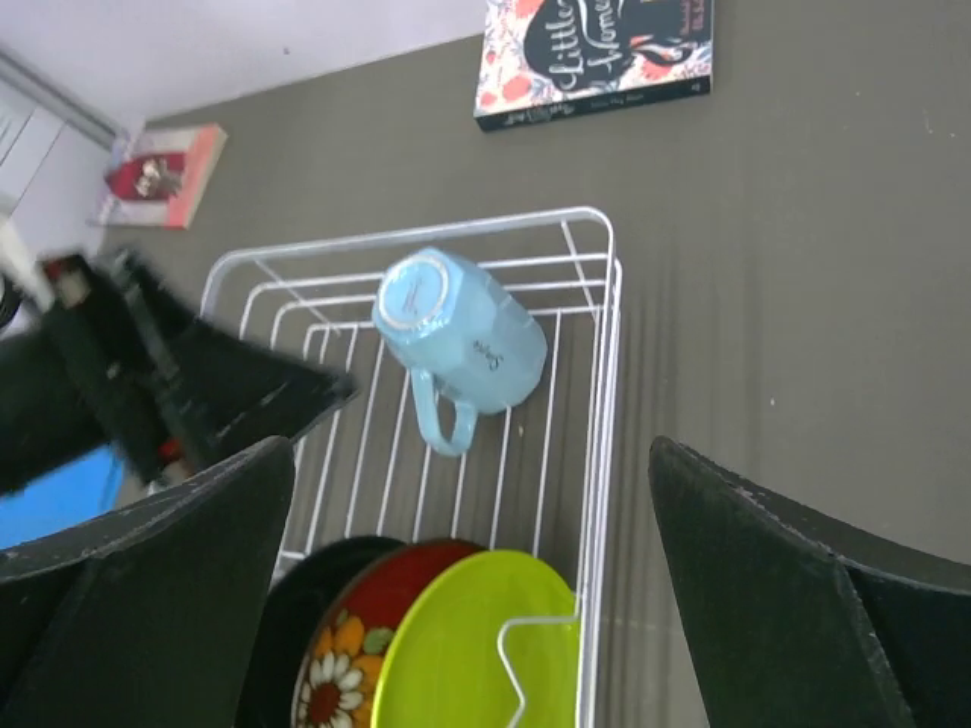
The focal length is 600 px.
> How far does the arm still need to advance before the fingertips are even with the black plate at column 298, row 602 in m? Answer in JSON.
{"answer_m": 0.032}
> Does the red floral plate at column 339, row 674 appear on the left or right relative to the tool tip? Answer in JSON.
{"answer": "left"}
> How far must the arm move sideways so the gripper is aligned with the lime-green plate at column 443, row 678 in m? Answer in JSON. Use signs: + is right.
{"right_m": -0.017}
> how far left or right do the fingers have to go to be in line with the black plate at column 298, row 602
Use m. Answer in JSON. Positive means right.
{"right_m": -0.100}
